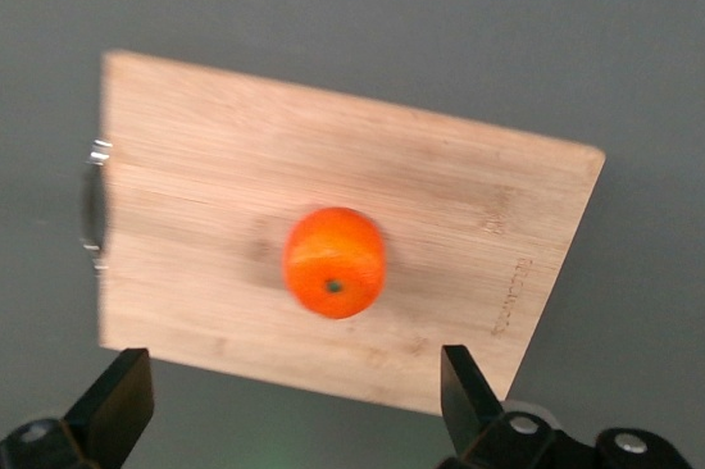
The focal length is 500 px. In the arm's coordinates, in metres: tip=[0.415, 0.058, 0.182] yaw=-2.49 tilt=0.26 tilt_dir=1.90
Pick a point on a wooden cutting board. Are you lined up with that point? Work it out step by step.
Wooden cutting board: pixel (221, 156)
Where the gripper would land: (336, 190)
Offset right in the image ≈ -0.079 m
Offset up in the image ≈ 0.024 m
Image right, in the arm's axes = (cos(yaw), sin(yaw)) = (cos(-2.49), sin(-2.49)) = (-0.795, -0.606)
Image up, in the arm's axes = (-sin(yaw), cos(yaw)) = (0.606, -0.795)
Move = offset right · image right + offset up · image up = -0.079 · (-0.795, -0.606) + 0.024 · (0.606, -0.795) = (0.077, 0.029) m
Target = tip + move = (0.415, 0.058) + (0.077, 0.029) = (0.492, 0.087) m
Distance to move = √(0.077² + 0.029²) = 0.082 m
Lined up (within 0.02 m)? 0.082 ≥ 0.02, so no
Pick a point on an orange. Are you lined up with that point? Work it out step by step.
Orange: pixel (335, 249)
Where the gripper would land: (336, 190)
Offset right in the image ≈ 0.003 m
Offset up in the image ≈ -0.020 m
Image right, in the arm's axes = (cos(yaw), sin(yaw)) = (cos(-2.49), sin(-2.49)) = (-0.795, -0.606)
Image up, in the arm's axes = (-sin(yaw), cos(yaw)) = (0.606, -0.795)
Move = offset right · image right + offset up · image up = 0.003 · (-0.795, -0.606) + (-0.020) · (0.606, -0.795) = (-0.015, 0.014) m
Target = tip + move = (0.415, 0.058) + (-0.015, 0.014) = (0.400, 0.072) m
Distance to move = √((-0.015)² + 0.014²) = 0.021 m
Lined up (within 0.02 m)? 0.021 ≥ 0.02, so no
